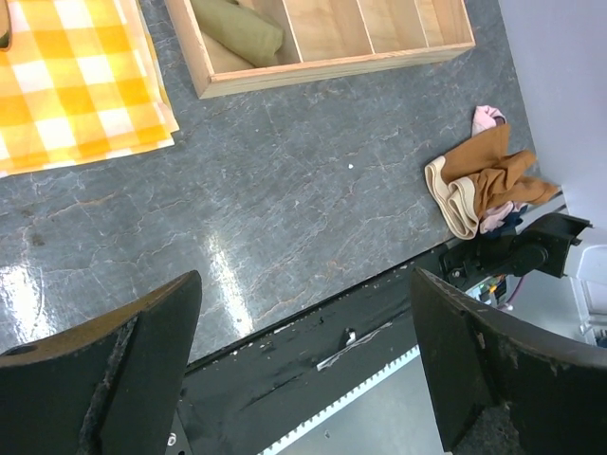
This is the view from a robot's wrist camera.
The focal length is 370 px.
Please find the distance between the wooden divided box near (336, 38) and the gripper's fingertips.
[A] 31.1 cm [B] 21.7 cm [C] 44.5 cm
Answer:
C
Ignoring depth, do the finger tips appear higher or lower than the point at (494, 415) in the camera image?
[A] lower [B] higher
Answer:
B
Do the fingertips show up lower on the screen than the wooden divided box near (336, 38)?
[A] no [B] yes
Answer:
B
